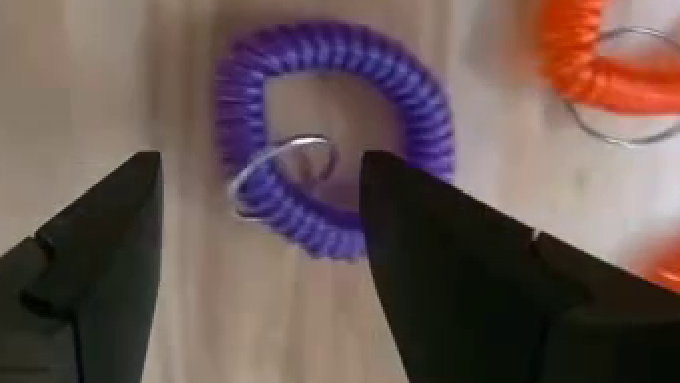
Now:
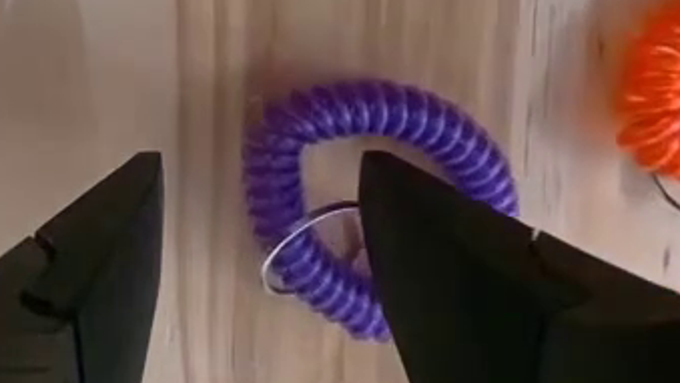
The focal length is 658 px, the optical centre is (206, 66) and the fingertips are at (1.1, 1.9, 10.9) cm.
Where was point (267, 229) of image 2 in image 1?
[233, 158]
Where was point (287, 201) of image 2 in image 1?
[252, 131]
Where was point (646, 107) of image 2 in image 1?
[561, 41]
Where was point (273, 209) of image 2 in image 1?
[239, 139]
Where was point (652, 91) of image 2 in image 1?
[566, 27]
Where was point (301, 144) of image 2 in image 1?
[265, 78]
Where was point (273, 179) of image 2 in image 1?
[239, 110]
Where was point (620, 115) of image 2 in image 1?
[540, 50]
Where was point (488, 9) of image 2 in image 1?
out of view
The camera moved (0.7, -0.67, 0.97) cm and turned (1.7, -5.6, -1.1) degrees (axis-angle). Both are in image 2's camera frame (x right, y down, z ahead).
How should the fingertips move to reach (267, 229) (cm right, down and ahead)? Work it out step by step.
Same point in image 1: (233, 158)
Lens distortion: small
Without the rotation = (233, 158) rotated by (-1.7, 5.6, 1.1) degrees = (296, 180)
Parallax in y = 180 - 229 = -49 px
Pixels from centre = 180 - 66 = 114 px
Depth = (focal length * move down - pixels from centre * move ahead) / parallax = (658 * (-0.67) - 114 * 0.97) / (-49) = (-440.86 - 110.58) / (-49) = -551.44 / (-49) = 11.3 cm
Right of the camera = (x - centre x) * depth / focal length = (267 - 206) * 11.3 / 658 = 1.0 cm
Down from the camera = (y - centre y) * depth / focal length = (229 - 66) * 11.3 / 658 = 2.8 cm
Offset = (right, down, depth) - fingertips = (1.0, 2.8, 11.3) - (1.1, 1.9, 10.9) = (-0.1, 0.9, 0.4) cm
Between the fingers? maybe
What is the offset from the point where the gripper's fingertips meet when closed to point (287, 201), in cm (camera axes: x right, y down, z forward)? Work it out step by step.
Same point in image 1: (252, 131)
Lens distortion: small
Without the rotation = (252, 131) rotated by (-1.7, 5.6, 1.1) degrees = (316, 153)
Parallax in y = 153 - 201 = -48 px
Pixels from centre = 153 - 66 = 87 px
Depth = (focal length * move down - pixels from centre * move ahead) / parallax = (658 * (-0.67) - 87 * 0.97) / (-48) = (-440.86 - 84.39) / (-48) = -525.25 / (-48) = 10.9 cm
Right of the camera = (x - centre x) * depth / focal length = (287 - 206) * 10.9 / 658 = 1.3 cm
Down from the camera = (y - centre y) * depth / focal length = (201 - 66) * 10.9 / 658 = 2.2 cm
Offset = (right, down, depth) - fingertips = (1.3, 2.2, 10.9) - (1.1, 1.9, 10.9) = (0.2, 0.3, 0.0) cm
Between the fingers? yes
